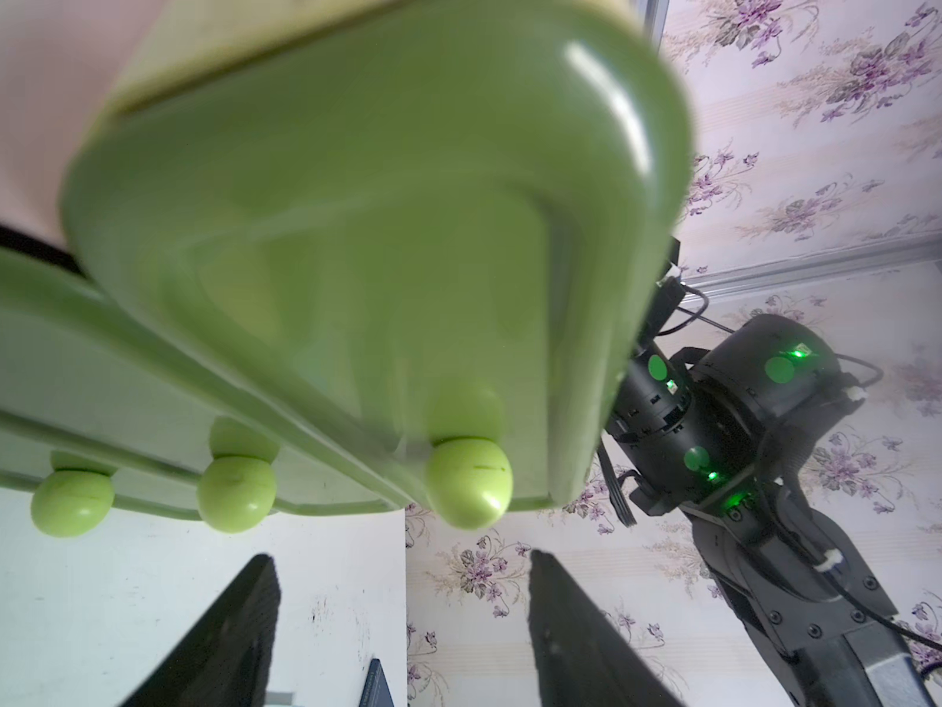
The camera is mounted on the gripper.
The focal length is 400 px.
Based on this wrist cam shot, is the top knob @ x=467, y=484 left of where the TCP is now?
no

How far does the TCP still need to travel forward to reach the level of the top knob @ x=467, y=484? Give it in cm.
1.1 cm

